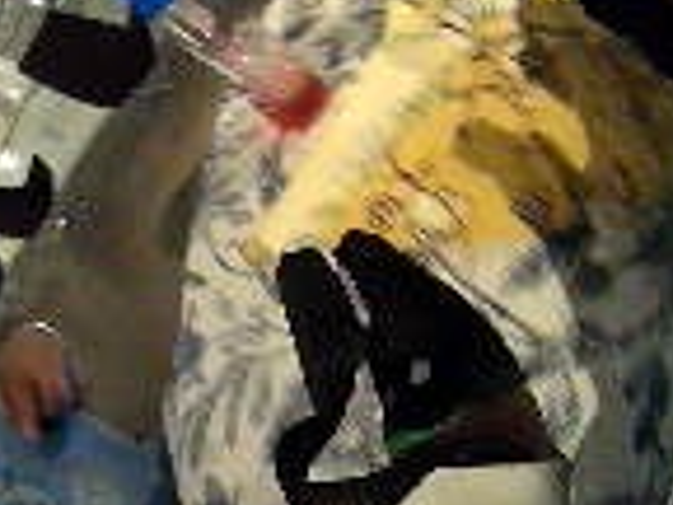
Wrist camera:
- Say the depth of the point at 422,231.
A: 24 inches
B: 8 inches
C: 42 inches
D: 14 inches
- B
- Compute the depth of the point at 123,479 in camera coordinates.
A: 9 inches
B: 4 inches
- A
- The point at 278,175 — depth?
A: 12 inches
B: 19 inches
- A
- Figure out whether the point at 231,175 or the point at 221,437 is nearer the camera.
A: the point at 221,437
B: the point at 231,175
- A
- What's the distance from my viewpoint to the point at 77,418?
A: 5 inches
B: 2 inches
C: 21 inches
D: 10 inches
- D
